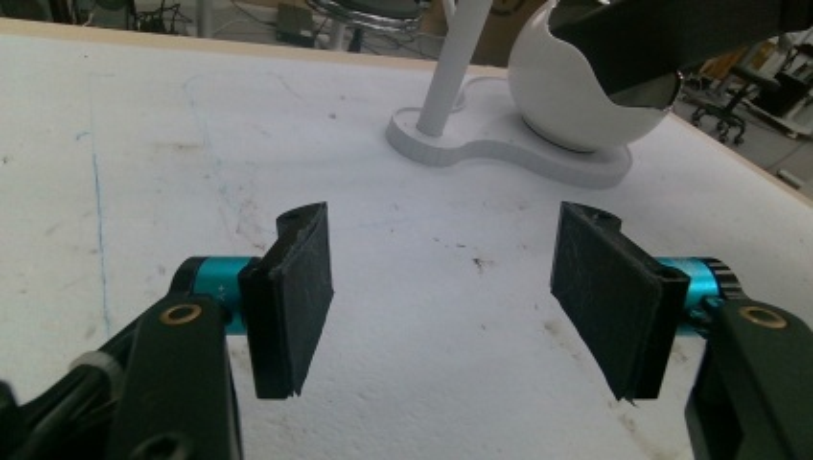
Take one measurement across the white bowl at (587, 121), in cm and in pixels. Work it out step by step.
Real span: about 12.4 cm
Opposite edges: (513, 48), (650, 129)
Span in pixels = sqrt((650 - 513)^2 + (129 - 48)^2) = 159 px
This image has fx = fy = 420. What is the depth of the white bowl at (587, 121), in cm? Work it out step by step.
Distance from the camera = focal length * real span / span in pixels = 420 * 12.4 / 159 = 32.8 cm
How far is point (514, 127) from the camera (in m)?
0.35
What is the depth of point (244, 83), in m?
0.30
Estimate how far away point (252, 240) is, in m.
0.20
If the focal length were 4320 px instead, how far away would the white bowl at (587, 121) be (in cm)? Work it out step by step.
Distance from the camera = focal length * real span / span in pixels = 4320 * 12.4 / 159 = 336.9 cm
